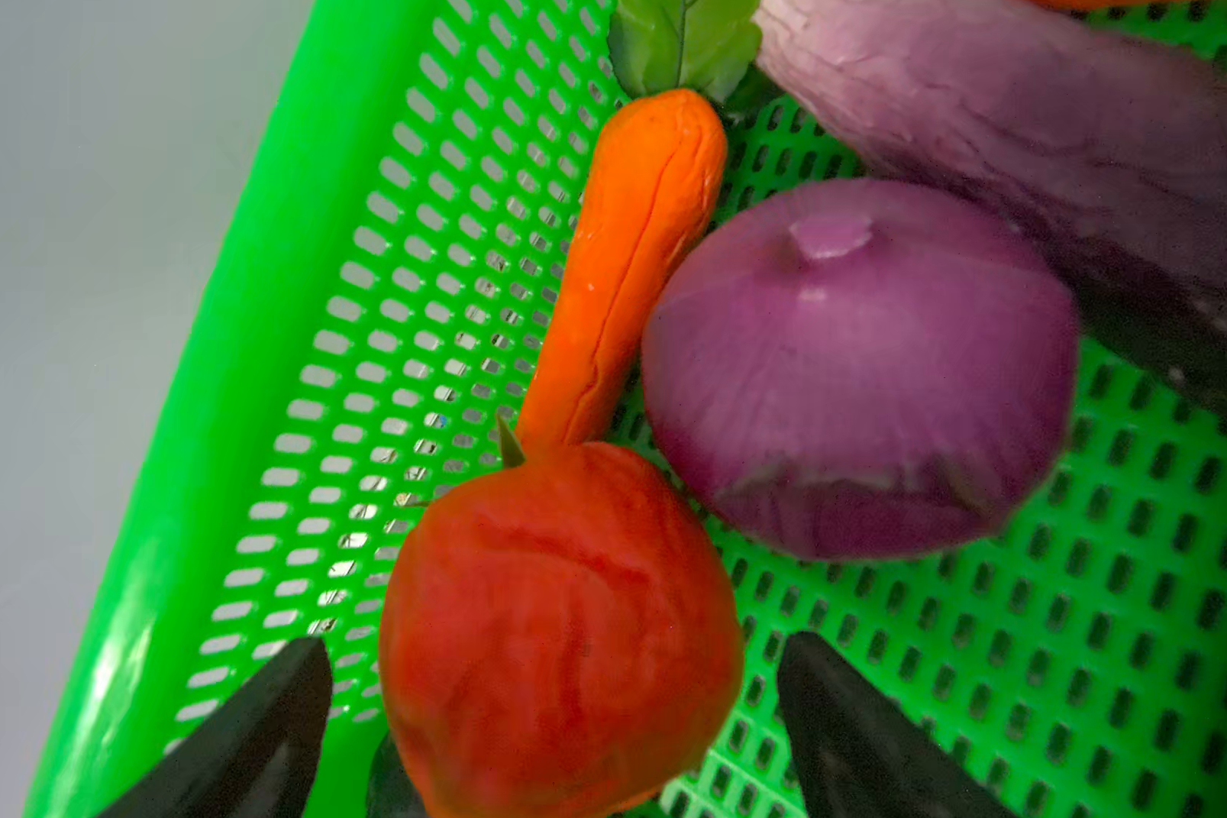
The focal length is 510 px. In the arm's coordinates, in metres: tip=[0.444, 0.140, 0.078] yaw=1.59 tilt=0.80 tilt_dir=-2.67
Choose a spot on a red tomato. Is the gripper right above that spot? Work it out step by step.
Red tomato: at (563, 574)
Going straight down, the gripper lands at: (537, 672)
Gap right in the image ≈ 0.009 m
Gap up in the image ≈ 0.017 m
Image right, in the arm's axes = (cos(yaw), sin(yaw)) = (cos(1.59), sin(1.59)) = (-0.019, 1.000)
Image up, in the arm's axes = (-sin(yaw), cos(yaw)) = (-1.000, -0.019)
Move = gap right × image right + gap up × image up = 0.009 × (-0.019, 1.000) + 0.017 × (-1.000, -0.019) = (-0.017, 0.009) m
Target = tip + move = (0.444, 0.140) + (-0.017, 0.009) = (0.427, 0.149) m
Distance to move = √((-0.017)² + 0.009²) = 0.019 m
Lined up (within 0.02 m)? 0.019 < 0.02, so yes
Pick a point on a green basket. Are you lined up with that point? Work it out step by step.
Green basket: at (292, 242)
Going straight down, the gripper lands at: (537, 672)
Gap right in the image ≈ -0.039 m
Gap up in the image ≈ 0.075 m
Image right, in the arm's axes = (cos(yaw), sin(yaw)) = (cos(1.59), sin(1.59)) = (-0.019, 1.000)
Image up, in the arm's axes = (-sin(yaw), cos(yaw)) = (-1.000, -0.019)
Move = gap right × image right + gap up × image up = -0.039 × (-0.019, 1.000) + 0.075 × (-1.000, -0.019) = (-0.074, -0.040) m
Target = tip + move = (0.444, 0.140) + (-0.074, -0.040) = (0.370, 0.100) m
Distance to move = √((-0.074)² + (-0.040)²) = 0.084 m
Lined up (within 0.02 m)? 0.084 ≥ 0.02, so no
